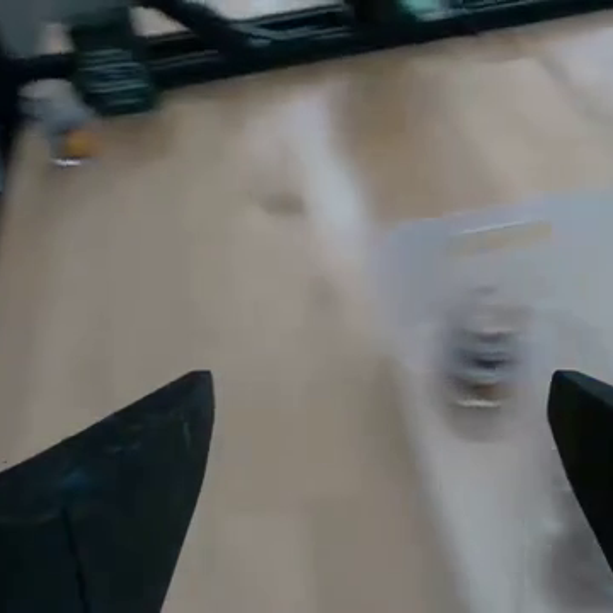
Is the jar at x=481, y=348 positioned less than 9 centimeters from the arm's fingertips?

no

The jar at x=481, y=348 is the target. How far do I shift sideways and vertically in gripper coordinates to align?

6.3 centimeters right and 6.1 centimeters down

